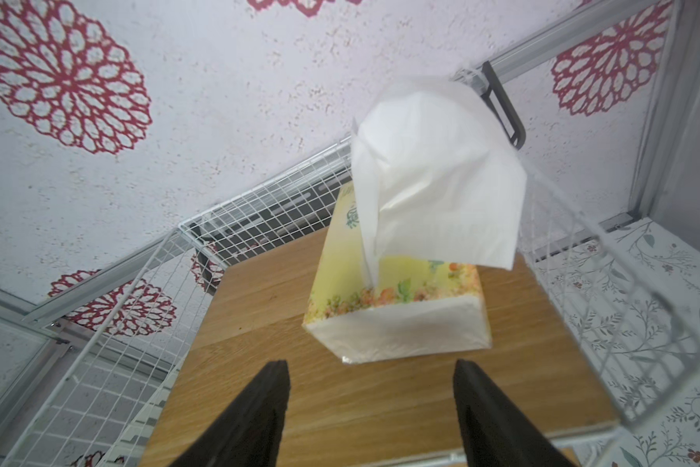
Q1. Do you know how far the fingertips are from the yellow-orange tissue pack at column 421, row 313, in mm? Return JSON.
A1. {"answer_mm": 39}

